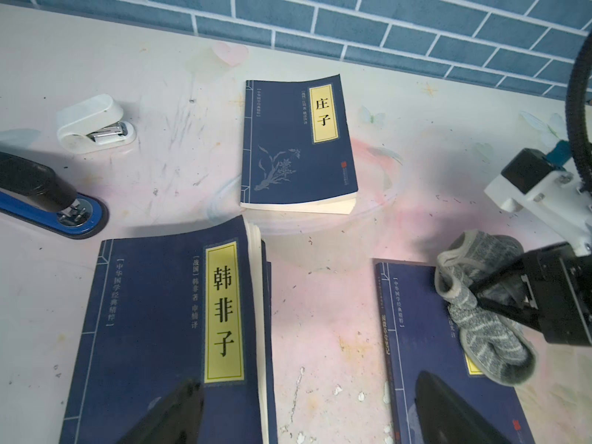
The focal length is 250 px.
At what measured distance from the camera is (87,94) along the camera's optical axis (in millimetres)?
316

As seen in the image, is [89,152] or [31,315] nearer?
[31,315]

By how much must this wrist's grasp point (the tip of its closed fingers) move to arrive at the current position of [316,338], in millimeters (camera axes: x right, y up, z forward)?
(15, -51, 144)

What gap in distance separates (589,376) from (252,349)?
0.392 metres

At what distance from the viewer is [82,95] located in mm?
315

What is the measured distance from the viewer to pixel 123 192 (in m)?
0.270

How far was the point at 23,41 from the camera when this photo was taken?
336 millimetres

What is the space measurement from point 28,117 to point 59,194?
154 millimetres

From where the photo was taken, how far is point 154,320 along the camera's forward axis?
0.586 feet

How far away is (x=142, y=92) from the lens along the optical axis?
33.0cm

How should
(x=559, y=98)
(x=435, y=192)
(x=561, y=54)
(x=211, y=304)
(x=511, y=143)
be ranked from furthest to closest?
(x=559, y=98), (x=561, y=54), (x=511, y=143), (x=435, y=192), (x=211, y=304)

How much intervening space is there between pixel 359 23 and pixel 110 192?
42.4 centimetres

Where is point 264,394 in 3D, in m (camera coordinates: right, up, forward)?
(-0.021, -0.109, 0.163)

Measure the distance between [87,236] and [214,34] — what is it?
1.163 feet

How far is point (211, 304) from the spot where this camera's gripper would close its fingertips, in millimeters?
111

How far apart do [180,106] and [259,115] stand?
99 mm

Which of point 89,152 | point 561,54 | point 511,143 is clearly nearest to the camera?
point 89,152

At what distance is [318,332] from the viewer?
23.8 cm

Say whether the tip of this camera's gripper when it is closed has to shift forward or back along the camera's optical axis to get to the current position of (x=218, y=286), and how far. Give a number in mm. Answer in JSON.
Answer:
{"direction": "forward", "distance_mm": 92}

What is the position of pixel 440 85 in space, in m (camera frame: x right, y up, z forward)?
(0.258, 0.225, 0.441)

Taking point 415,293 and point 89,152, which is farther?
point 89,152

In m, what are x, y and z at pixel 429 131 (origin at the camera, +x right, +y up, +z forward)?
(0.210, 0.132, 0.386)

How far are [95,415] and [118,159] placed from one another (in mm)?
228

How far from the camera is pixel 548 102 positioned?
48.4 centimetres

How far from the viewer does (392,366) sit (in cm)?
22.5

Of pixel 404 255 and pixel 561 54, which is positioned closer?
pixel 404 255

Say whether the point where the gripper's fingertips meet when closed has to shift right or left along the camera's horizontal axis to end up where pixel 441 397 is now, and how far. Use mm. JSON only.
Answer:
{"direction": "right", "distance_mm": 39}
